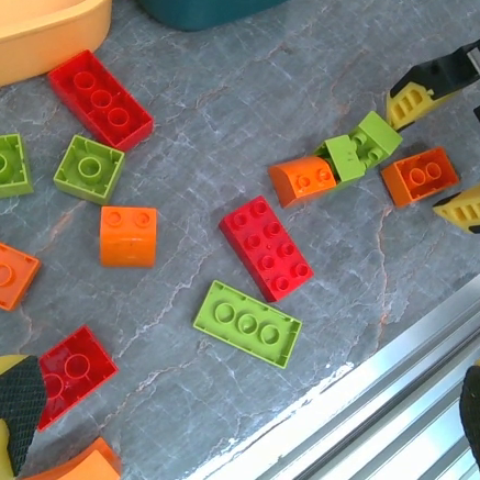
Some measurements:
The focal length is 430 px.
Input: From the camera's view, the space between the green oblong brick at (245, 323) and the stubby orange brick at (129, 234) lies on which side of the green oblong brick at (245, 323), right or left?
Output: left
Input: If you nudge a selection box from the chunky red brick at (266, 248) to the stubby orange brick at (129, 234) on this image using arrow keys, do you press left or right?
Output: left
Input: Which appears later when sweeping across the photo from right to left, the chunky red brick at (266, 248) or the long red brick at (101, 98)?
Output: the long red brick
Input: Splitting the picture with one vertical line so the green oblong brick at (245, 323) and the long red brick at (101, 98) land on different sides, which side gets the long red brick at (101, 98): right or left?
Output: left
